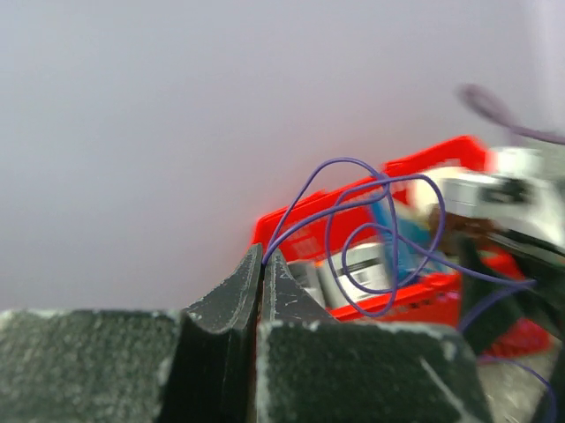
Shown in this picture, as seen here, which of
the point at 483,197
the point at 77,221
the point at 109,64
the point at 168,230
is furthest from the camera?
the point at 168,230

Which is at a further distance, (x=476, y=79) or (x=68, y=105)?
(x=476, y=79)

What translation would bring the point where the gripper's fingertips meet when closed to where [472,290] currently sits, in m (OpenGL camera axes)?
(0.167, -0.047, -0.140)

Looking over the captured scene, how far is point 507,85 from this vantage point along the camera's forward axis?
808mm

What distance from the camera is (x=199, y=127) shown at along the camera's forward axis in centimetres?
63.9

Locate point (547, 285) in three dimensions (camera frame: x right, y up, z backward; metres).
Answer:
(0.182, -0.049, -0.234)

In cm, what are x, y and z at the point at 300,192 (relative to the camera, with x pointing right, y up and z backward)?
(3.7, 4.1, -67.3)

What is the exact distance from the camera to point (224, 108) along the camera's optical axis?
0.64m

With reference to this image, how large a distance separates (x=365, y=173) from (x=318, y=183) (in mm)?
115

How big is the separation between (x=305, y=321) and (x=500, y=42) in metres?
0.93

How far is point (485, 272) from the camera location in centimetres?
28.7

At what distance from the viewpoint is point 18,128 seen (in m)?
0.55

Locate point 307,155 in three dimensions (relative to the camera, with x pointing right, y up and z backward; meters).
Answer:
(0.055, 0.122, -0.725)

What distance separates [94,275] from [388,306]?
53.6 cm

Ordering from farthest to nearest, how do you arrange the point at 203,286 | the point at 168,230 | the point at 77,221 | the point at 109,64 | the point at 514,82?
the point at 514,82 > the point at 203,286 > the point at 168,230 > the point at 77,221 > the point at 109,64

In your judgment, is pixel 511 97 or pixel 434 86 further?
pixel 511 97

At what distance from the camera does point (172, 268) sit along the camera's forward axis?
0.70 metres

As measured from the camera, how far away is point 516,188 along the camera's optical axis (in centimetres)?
21.7

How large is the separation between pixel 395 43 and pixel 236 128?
0.37 metres

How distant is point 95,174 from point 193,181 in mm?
171

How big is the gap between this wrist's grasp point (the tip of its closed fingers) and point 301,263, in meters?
0.41

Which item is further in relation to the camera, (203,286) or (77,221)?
(203,286)

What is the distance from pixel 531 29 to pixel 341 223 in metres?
0.62

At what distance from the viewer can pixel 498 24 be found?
742 millimetres

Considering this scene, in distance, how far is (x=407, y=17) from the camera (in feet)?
2.24

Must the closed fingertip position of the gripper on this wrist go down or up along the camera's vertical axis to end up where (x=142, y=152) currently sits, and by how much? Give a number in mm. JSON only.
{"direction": "up", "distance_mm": 130}

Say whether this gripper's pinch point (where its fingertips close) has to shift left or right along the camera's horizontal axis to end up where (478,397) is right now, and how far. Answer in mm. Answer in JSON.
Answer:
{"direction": "right", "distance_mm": 23}
